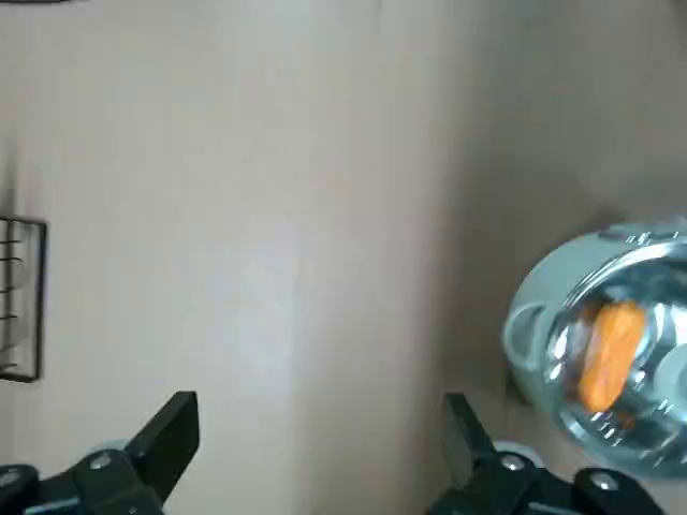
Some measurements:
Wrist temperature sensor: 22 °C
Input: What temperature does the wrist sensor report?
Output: 22 °C
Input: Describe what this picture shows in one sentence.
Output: Two black gripper fingers reach over a pale surface, with a pale blue-green pot-like container holding or showing something orange on the right and part of a black wire rack on the left.
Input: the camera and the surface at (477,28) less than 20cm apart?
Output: No.
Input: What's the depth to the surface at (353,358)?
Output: 55.0cm.
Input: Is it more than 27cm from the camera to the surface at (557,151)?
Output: Yes.
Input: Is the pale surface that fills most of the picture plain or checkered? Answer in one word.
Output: Plain
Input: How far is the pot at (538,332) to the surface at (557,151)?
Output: 23.1cm.
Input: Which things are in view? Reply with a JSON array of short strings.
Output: ["round container with a clear lid", "orange object", "black wire rack", "black gripper fingers", "pale surface"]
